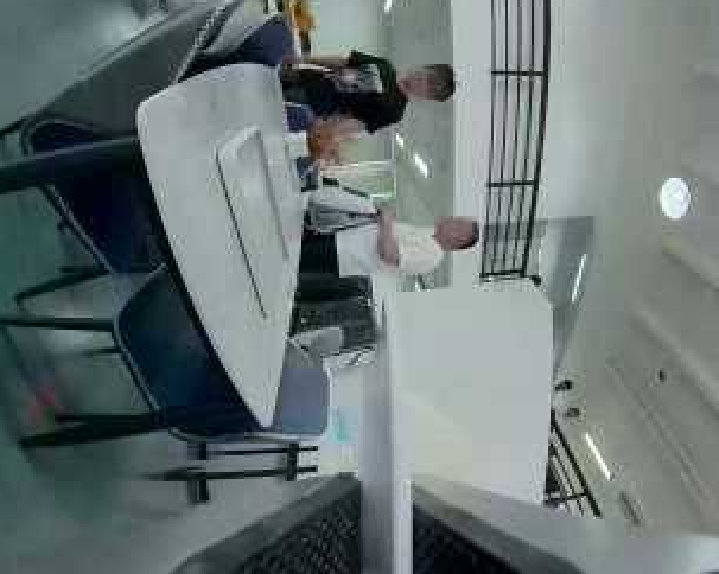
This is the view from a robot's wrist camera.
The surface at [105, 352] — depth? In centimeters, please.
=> approx. 114.7 centimeters
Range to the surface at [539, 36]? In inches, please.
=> approx. 138.6 inches
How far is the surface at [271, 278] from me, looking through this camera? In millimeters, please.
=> approx. 820 millimeters
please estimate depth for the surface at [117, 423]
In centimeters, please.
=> approx. 68.9 centimeters
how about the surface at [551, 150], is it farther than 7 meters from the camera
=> no
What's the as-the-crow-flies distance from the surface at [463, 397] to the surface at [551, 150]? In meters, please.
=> approx. 3.390 meters
